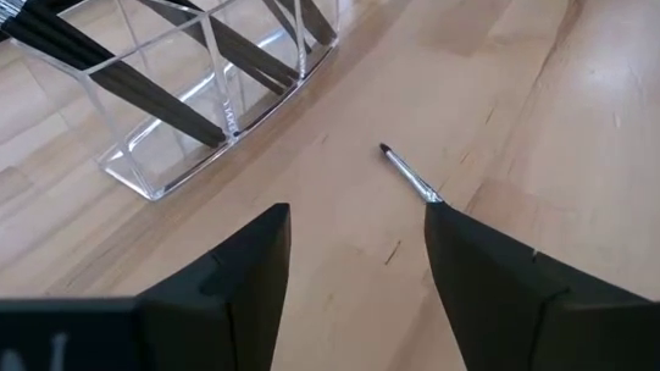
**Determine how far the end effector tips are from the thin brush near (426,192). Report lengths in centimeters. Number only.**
9.7

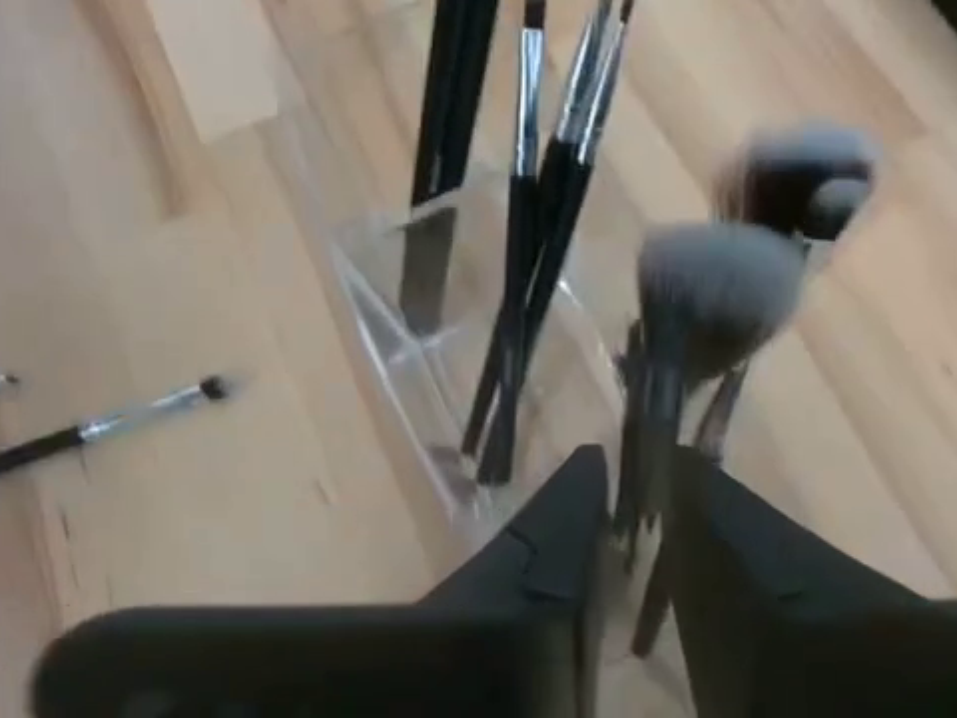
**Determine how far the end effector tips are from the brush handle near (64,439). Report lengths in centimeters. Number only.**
21.0

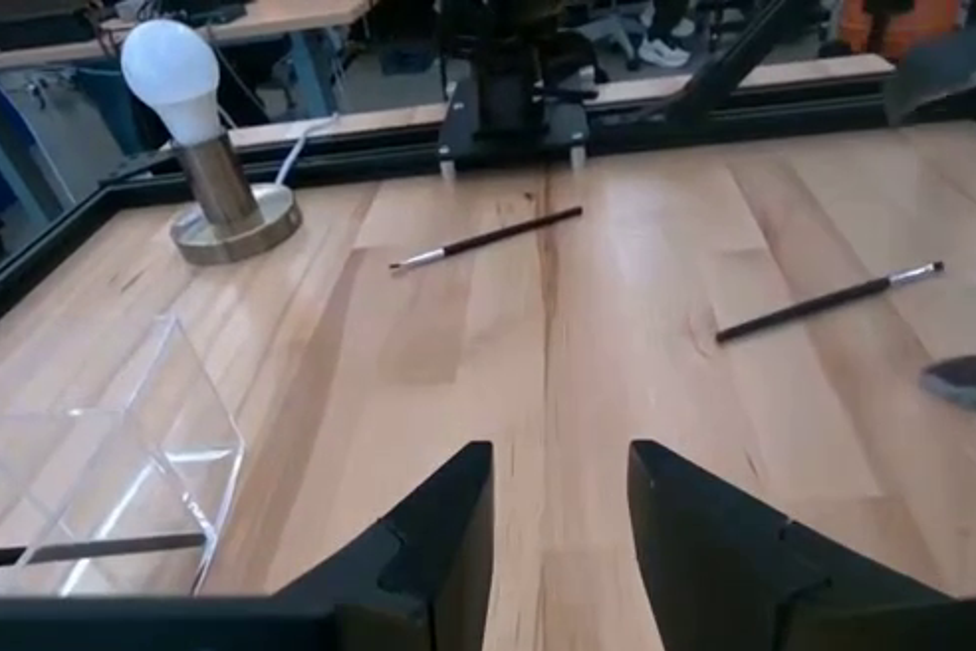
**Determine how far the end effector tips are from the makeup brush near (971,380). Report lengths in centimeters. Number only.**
26.3

